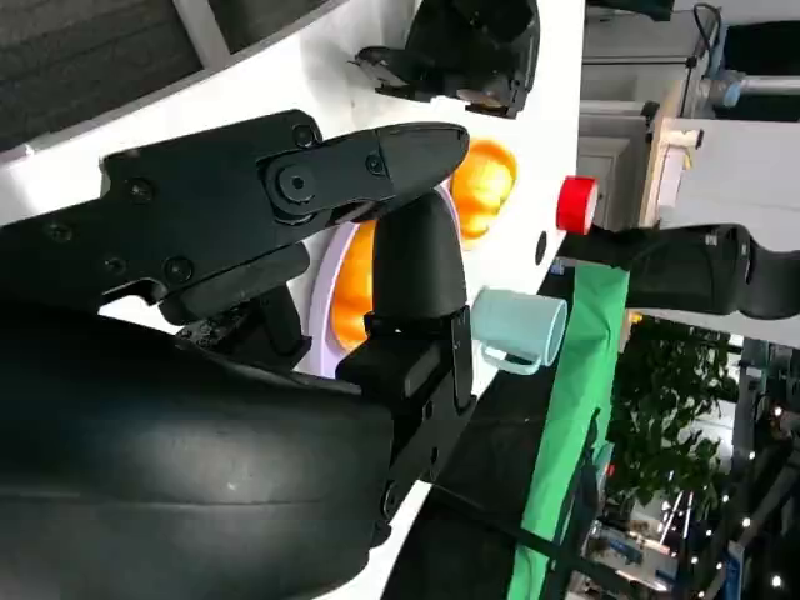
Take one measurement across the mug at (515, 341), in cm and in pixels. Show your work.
Real size ≈ 9.0 cm
Edges: (510, 371), (523, 294)
Size in the image = √((523 − 510)² + (371 − 294)²) = 78 px
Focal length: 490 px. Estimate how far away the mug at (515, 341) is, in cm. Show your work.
Distance = focal length × real size ÷ size in the image = 490 × 9.0 ÷ 78 = 56.5 cm
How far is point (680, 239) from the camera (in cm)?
143.1
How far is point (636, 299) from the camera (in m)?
1.487
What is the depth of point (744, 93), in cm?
221.9
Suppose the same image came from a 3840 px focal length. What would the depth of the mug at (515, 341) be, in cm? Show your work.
Distance = focal length × real size ÷ size in the image = 3840 × 9.0 ÷ 78 = 443.1 cm
